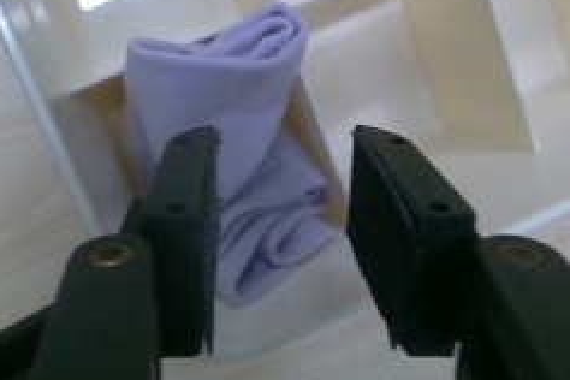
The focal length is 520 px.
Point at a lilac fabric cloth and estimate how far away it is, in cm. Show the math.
Pixel: (212, 82)
Opposite edges: (211, 38), (245, 303)
Apparent span = √((245 - 211)² + (303 - 38)²) = 267 px
Physical span ≈ 6.5 cm
Distance = focal length · physical span / apparent span = 520 · 6.5 / 267 = 12.7 cm
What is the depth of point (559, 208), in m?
0.118
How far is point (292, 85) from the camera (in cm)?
13.6
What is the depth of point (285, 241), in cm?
13.7
